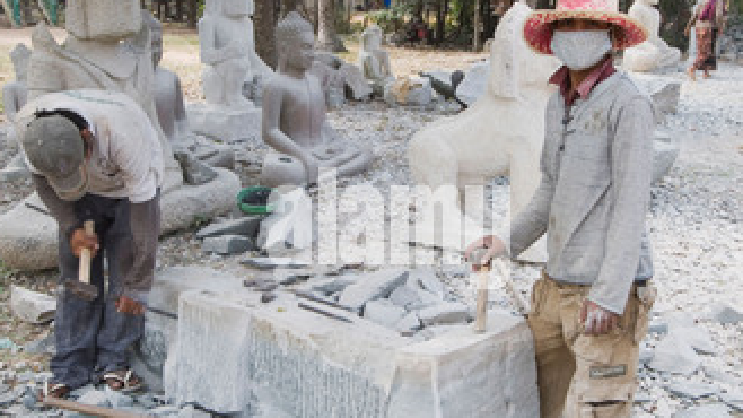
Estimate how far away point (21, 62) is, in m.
7.523
